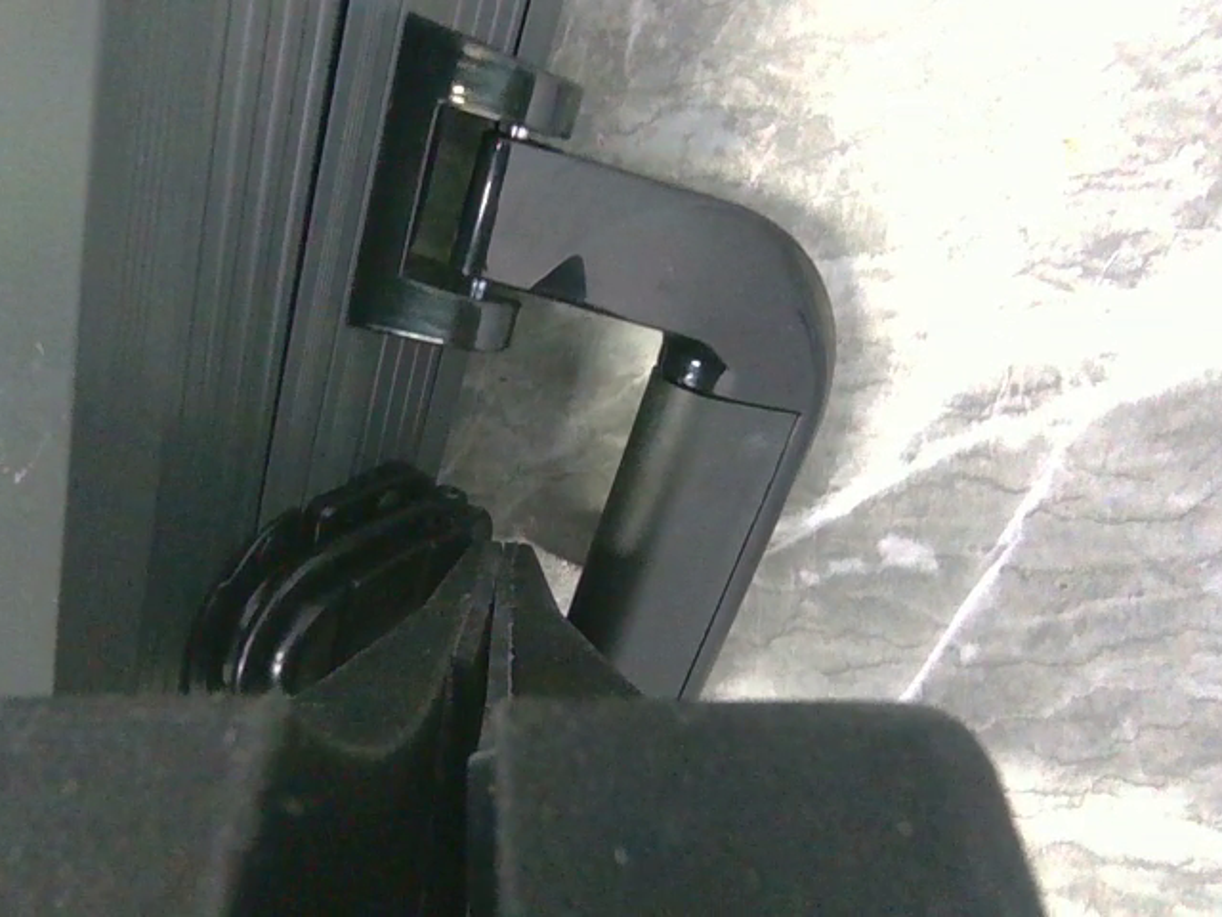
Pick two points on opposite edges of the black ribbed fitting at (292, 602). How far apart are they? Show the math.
Physical size: about 4.9 cm
Edge pixels: (183, 682), (452, 487)
Apparent size = sqrt((452 - 183)^2 + (682 - 487)^2) = 332 px
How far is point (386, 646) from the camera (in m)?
0.095
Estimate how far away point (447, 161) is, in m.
0.099
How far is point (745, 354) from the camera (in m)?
0.114
